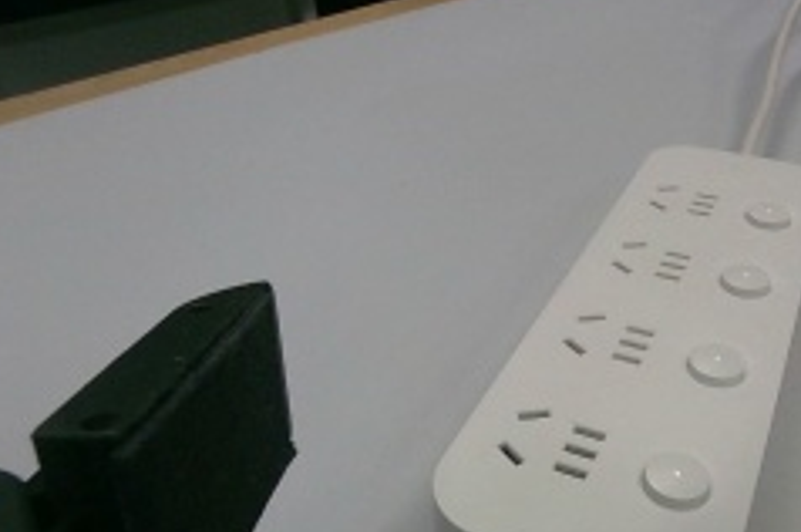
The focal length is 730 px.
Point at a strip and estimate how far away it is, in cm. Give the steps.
Pixel: (641, 395)
Opposite edges: (495, 382), (763, 447)
Apparent size = sqrt((763 - 495)**2 + (447 - 382)**2) = 276 px
Physical size ~ 6.7 cm
Depth = focal length * physical size / apparent size = 730 * 6.7 / 276 = 17.7 cm
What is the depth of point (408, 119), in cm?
39.7
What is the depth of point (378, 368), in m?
0.239
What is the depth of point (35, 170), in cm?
36.0
